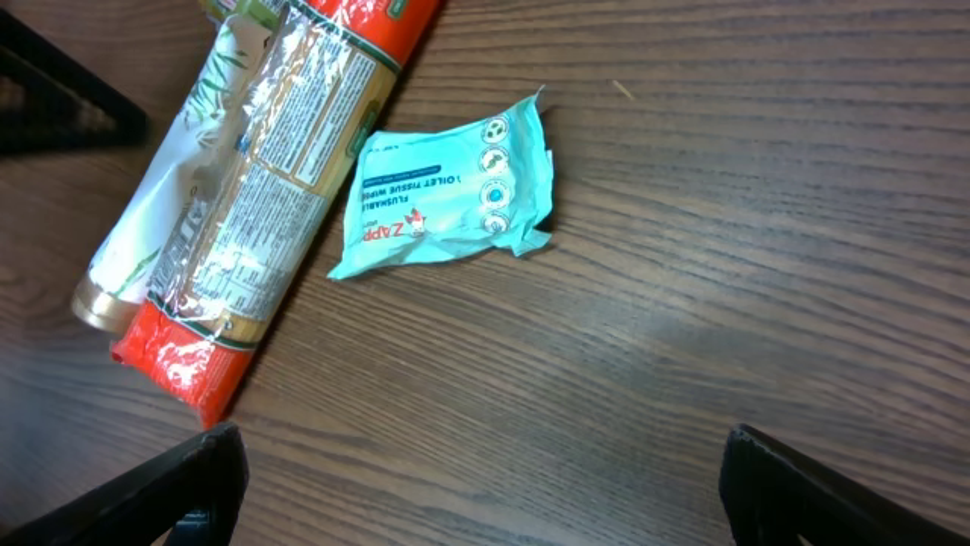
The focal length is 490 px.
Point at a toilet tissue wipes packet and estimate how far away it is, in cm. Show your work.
Location: (452, 187)
Edges: (429, 134), (446, 259)
Size in the image = √((446 − 429)² + (259 − 134)²) = 126 px
Real size ≈ 6.2 cm
Depth = focal length × real size ÷ size in the image = 490 × 6.2 ÷ 126 = 24.1 cm
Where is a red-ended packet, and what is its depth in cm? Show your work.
Location: (344, 40)
Edges: (218, 159), (324, 215)
Size in the image = √((324 − 218)² + (215 − 159)²) = 120 px
Real size ≈ 6.2 cm
Depth = focal length × real size ÷ size in the image = 490 × 6.2 ÷ 120 = 25.3 cm
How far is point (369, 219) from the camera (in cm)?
25.0
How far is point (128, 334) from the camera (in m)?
0.287
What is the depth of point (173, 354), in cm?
27.7
